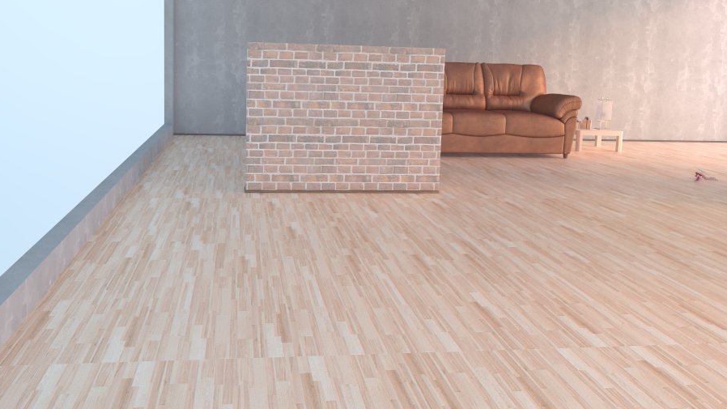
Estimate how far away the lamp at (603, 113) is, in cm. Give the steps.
Edge pixels: (602, 98), (600, 128)
True size ≈ 35.2 cm
Size in pixels = √((602 − 600)² + (128 − 98)²) = 30 px
Focal length ≈ 720 px
Distance from the camera = focal length × true size / size in pixels = 720 × 35.2 / 30 = 844.8 cm
